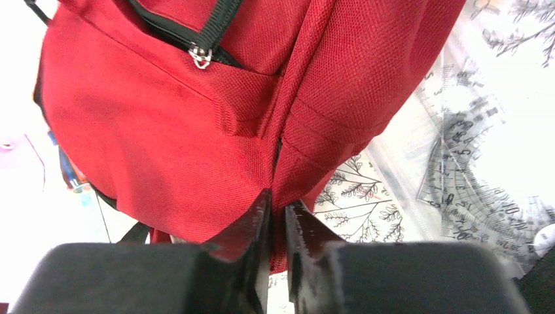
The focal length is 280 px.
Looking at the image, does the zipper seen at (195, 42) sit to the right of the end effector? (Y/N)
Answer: N
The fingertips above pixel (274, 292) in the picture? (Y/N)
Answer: Y.
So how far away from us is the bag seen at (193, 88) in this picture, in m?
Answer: The distance between the camera and the bag comes out to 0.156 metres.
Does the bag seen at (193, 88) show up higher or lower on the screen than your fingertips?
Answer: The bag seen at (193, 88) is higher in the photo.
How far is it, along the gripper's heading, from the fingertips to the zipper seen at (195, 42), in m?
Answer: The forward distance from the fingertips along the tool axis to the zipper seen at (195, 42) is 0.053 metres.
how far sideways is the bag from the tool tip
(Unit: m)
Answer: The lateral offset of the bag from the gripper fingertips is 0.047 metres left.
